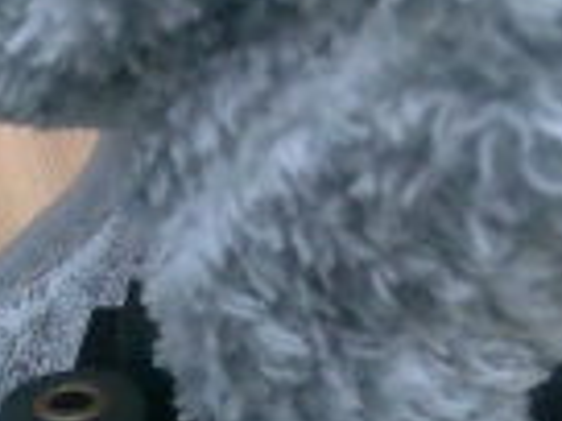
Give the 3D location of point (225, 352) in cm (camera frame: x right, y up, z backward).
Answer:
(-0.5, -1.1, -7.3)

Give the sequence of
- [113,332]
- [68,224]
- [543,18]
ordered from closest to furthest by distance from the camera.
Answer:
[543,18] → [113,332] → [68,224]

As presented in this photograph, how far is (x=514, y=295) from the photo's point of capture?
0.066 metres

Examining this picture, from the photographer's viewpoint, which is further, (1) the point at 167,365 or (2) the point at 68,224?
(2) the point at 68,224

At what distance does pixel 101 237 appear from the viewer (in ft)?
0.374

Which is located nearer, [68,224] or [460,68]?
[460,68]

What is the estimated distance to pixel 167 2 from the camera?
6.6 centimetres

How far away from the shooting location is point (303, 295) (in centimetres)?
6.9

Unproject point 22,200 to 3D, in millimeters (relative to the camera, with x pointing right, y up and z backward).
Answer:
(-56, 2, -191)

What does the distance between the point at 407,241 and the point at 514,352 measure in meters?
0.013

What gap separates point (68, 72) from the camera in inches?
2.76

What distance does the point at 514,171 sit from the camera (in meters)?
0.061

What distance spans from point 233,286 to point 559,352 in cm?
2.6

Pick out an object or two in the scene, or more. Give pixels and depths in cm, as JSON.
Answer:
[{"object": "grey fluffy cloth", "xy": [365, 125], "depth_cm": 6.5}]

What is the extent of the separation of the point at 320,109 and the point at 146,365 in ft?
0.092

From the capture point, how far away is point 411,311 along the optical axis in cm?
6.8

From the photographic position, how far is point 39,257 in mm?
120
